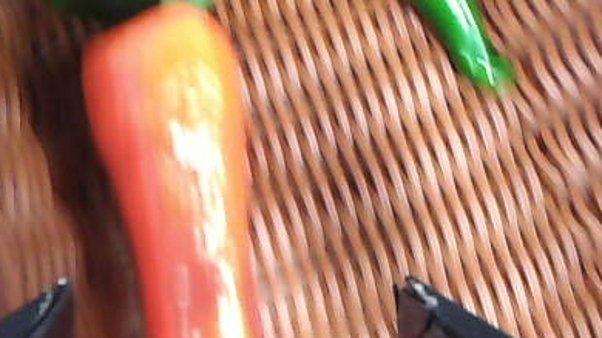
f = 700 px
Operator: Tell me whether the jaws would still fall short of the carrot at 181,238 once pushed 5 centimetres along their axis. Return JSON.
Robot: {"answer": false}
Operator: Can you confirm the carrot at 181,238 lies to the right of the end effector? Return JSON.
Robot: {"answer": false}
